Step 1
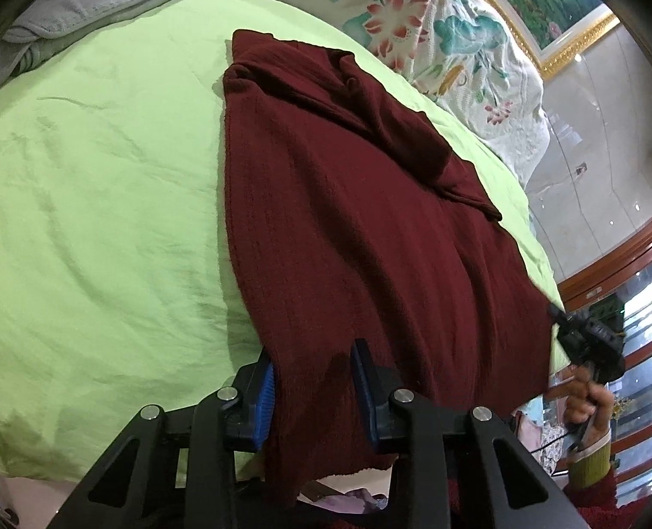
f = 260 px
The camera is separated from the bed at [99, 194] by 9.5 cm.
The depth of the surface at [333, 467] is 10.9 cm.
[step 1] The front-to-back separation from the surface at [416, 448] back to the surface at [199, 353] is 5.0 cm.
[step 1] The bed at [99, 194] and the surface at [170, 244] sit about 5.1 cm from each other.
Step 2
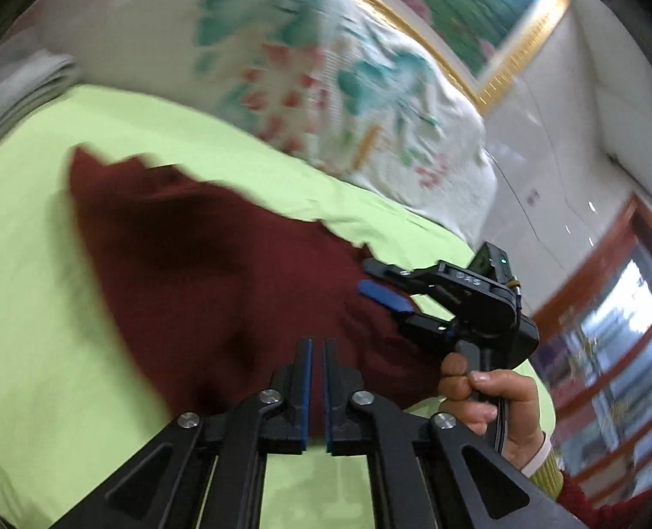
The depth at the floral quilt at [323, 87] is 41.8 cm.
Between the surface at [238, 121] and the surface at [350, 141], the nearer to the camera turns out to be the surface at [238, 121].
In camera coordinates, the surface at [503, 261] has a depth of 23.6 cm.
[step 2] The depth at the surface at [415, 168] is 65.0 cm.
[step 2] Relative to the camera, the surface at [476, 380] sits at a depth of 16.7 cm.
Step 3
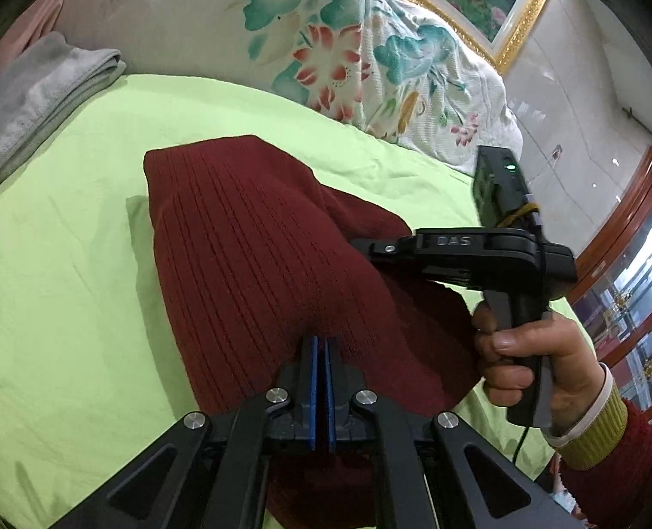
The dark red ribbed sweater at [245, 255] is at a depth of 11.6 cm.
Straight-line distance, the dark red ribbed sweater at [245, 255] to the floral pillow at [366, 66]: 54.3 cm.
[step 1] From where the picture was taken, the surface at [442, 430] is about 5.8 cm away.
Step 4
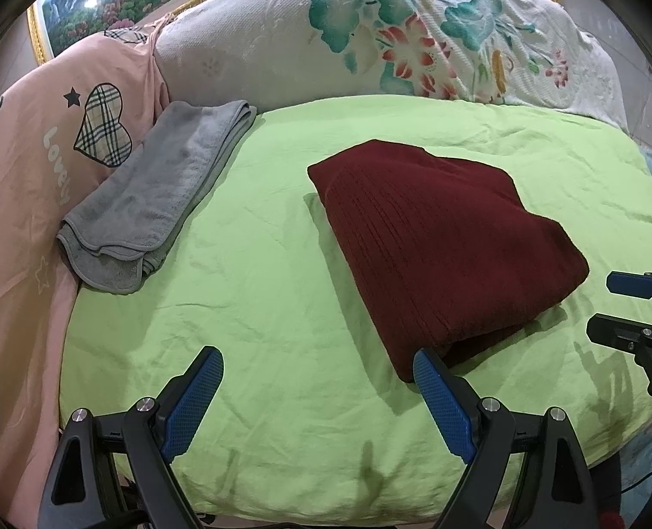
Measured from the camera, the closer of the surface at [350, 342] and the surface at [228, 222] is the surface at [350, 342].
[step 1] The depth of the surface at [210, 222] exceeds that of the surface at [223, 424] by 6.5 cm.
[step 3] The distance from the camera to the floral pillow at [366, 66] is 44.3 cm.
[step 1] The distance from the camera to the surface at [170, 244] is 11.1 cm.
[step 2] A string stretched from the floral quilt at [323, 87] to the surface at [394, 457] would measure 52.7 cm.
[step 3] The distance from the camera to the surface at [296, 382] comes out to 8.3 cm.
